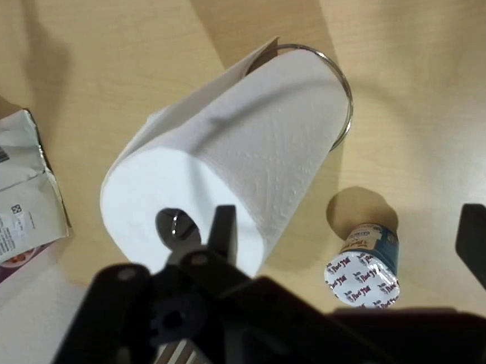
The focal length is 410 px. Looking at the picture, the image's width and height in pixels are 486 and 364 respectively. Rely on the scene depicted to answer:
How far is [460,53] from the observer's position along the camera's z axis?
1.378 feet

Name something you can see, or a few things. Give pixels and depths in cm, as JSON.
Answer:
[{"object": "paper towel roll", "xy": [234, 152], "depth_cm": 29.7}, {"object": "Red Mill cup", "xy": [362, 278], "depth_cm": 51.5}, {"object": "pouch", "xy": [4, 217], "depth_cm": 80.7}]

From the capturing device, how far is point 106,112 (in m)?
0.72

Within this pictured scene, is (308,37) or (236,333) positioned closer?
(236,333)

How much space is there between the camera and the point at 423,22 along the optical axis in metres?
0.42

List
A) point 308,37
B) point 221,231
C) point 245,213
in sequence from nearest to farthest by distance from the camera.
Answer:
point 221,231, point 245,213, point 308,37

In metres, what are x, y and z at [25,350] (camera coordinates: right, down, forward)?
(-0.502, 0.392, 0.995)

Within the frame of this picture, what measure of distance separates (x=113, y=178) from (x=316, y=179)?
0.34 meters

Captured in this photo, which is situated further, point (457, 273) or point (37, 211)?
point (37, 211)

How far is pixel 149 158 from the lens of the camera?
0.29 m

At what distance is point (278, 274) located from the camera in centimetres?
71.9

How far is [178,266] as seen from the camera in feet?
0.38

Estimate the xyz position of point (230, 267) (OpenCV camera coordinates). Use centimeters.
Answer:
(-0.3, 2.4, 11.2)

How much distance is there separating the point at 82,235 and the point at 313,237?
1.868 ft

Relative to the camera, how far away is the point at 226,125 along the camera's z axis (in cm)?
31.3

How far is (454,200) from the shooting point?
503 mm

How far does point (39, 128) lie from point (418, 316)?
0.87 m

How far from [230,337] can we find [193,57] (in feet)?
1.74
